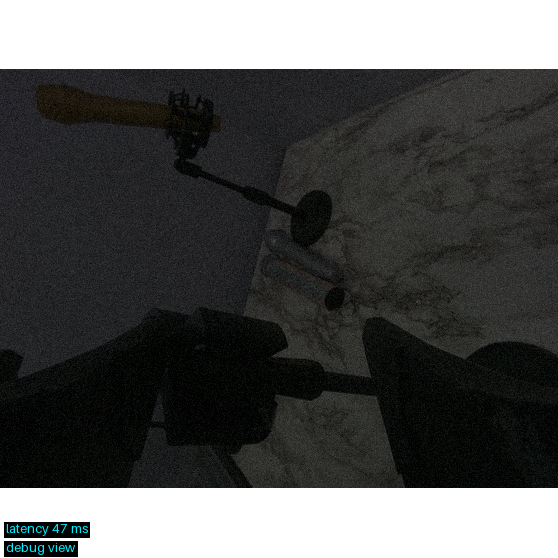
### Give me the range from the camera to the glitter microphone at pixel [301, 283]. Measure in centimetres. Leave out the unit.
57.9

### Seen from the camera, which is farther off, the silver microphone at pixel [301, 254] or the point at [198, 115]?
silver microphone at pixel [301, 254]

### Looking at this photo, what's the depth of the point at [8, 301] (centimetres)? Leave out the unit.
62.4

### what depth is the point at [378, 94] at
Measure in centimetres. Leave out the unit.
55.7

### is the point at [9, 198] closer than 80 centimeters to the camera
yes

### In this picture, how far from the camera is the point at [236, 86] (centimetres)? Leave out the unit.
64.8

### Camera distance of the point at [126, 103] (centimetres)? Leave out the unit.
45.8

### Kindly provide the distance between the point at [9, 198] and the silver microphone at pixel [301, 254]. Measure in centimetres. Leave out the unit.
53.7

